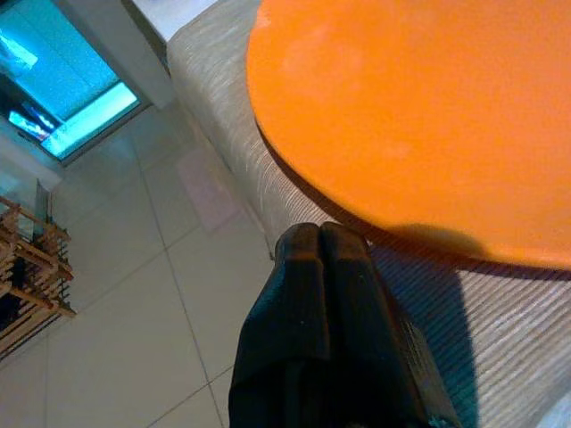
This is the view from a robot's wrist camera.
the camera and the plate near (x=429, y=115) less than 0.18 m apart?
Answer:
yes
the camera and the spot at pixel (x=337, y=270) less than 0.044 m apart?
Answer:
no
the camera and the spot at pixel (x=457, y=244) less than 0.1 m apart?
Answer:
yes
the camera and the spot at pixel (x=311, y=170) less than 0.2 m apart?
Answer:
yes
the camera and the spot at pixel (x=195, y=389) less than 0.5 m apart?
Answer:
no
the camera and the spot at pixel (x=362, y=128) less than 0.16 m apart?
Answer:
yes
